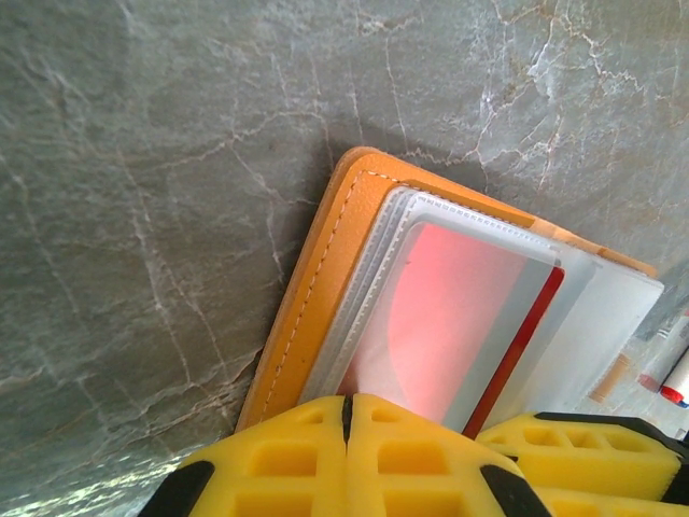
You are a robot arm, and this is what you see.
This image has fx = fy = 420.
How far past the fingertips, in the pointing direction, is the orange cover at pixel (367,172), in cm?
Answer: 0.6cm more.
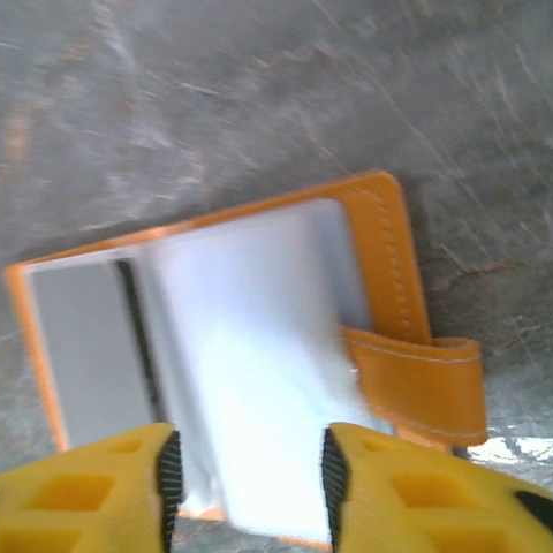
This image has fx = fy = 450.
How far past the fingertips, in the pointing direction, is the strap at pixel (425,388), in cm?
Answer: 1.2cm more.
